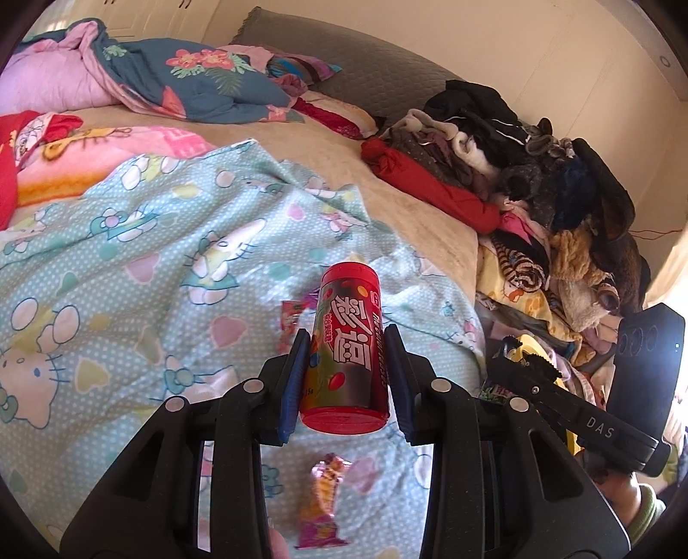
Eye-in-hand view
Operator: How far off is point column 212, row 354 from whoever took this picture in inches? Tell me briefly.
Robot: About 7 inches from the camera.
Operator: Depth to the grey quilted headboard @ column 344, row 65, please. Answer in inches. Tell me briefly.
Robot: The depth is 48 inches.
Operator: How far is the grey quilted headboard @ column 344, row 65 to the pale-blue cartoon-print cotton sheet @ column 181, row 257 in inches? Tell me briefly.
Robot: That's roughly 63 inches.
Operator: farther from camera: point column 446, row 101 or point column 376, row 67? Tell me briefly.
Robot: Looks like point column 376, row 67.
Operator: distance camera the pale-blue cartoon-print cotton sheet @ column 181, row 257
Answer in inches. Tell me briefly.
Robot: Estimated at 9 inches.
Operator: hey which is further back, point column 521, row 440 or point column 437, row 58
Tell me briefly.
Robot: Point column 437, row 58, I'd say.
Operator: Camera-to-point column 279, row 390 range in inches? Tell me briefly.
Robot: 3 inches or so.
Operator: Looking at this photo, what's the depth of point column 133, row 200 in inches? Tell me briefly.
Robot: Maybe 9 inches.
